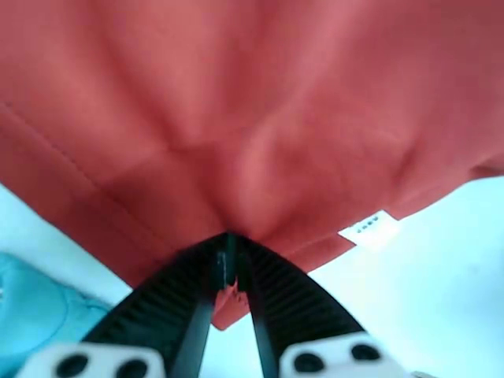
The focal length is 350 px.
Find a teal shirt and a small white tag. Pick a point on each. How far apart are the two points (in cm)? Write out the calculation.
Teal shirt: pixel (35, 311), depth ≈ 11.3 cm
Small white tag: pixel (368, 230), depth ≈ 11.7 cm
Gap in the image plane ≈ 10.9 cm
Depth gap = 11.7 - 11.3 = 0.4 cm
Straight-line distance = √(gap in the image plane² + depth gap²) = √(10.9² + 0.4²) = 10.9 cm
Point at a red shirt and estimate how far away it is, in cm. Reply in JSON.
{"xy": [260, 118], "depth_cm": 10.9}
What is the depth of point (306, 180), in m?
0.120
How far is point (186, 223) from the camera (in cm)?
12.3
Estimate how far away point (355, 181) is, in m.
0.120
